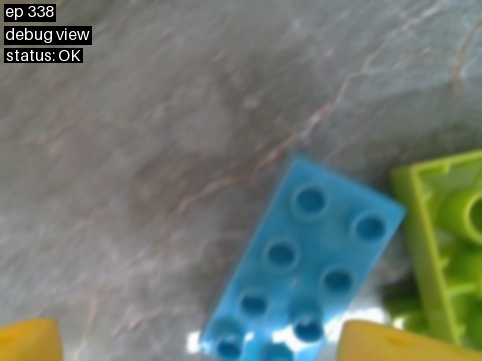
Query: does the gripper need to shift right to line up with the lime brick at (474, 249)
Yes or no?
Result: Yes.
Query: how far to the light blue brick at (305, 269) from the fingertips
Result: 3.4 centimetres.
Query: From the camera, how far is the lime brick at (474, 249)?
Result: 10.3 centimetres.
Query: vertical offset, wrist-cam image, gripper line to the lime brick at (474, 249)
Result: 1.3 centimetres up.
